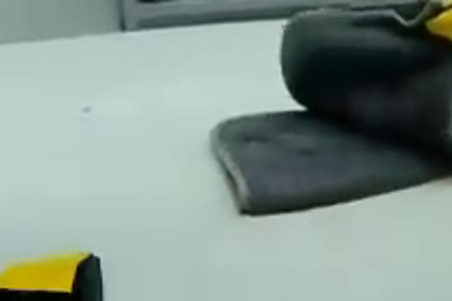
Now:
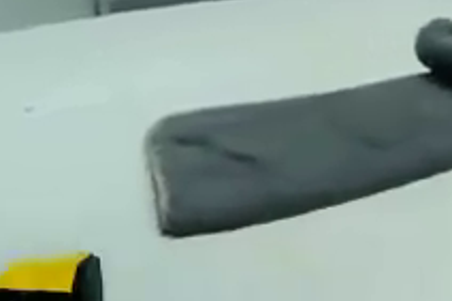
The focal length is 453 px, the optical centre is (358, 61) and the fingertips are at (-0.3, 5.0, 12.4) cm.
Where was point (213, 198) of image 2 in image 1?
[279, 185]
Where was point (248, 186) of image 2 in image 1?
[305, 177]
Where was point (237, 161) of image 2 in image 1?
[298, 155]
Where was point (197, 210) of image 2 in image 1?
[266, 194]
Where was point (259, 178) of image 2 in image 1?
[321, 168]
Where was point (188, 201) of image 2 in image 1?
[260, 186]
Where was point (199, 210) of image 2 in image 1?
[267, 194]
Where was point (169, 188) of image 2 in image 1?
[244, 176]
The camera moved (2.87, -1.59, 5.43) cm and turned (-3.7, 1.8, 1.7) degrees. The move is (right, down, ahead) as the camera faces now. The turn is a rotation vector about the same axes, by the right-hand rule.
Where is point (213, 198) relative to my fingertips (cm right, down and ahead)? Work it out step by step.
In image 1: (279, 185)
Lens distortion: too large to triangulate
Depth ≈ 25.6 cm
Right of the camera ≈ -8.8 cm
Down from the camera ≈ 8.3 cm
From the fingertips = (right, down, depth) - fingertips = (-8.8, 8.3, 25.6) - (-0.3, 5.0, 12.4) = (-8.5, 3.3, 13.2) cm
Would closing now pinch that exact spot? no
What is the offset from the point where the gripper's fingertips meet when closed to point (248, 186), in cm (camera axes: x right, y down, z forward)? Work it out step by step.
In image 1: (305, 177)
Lens distortion: too large to triangulate
Depth ≈ 27.2 cm
Right of the camera ≈ -6.9 cm
Down from the camera ≈ 7.9 cm
From the fingertips = (right, down, depth) - fingertips = (-6.9, 7.9, 27.2) - (-0.3, 5.0, 12.4) = (-6.6, 2.9, 14.8) cm
Would closing now pinch that exact spot? no
